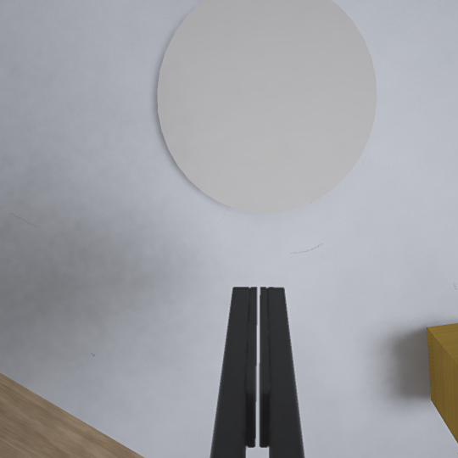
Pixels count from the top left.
TCP to the coaster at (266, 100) along tool axis: 2.9 inches
Image vertical correction to aim the gripper at the coaster: up
pixel (148, 30) distance (gripper tips): 4.8 inches
pixel (161, 25) sideways distance from gripper: left 1.6 inches
forward TCP travel left to pixel (161, 25): 3.3 inches
